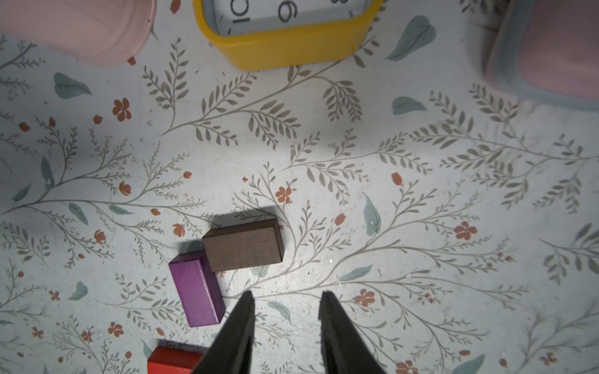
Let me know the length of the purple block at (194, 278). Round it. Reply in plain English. I'd put the purple block at (194, 278) at 6 centimetres.
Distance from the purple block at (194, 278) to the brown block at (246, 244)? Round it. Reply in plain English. They're about 5 centimetres apart.
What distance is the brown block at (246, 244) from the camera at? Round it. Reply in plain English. 16 centimetres or so.
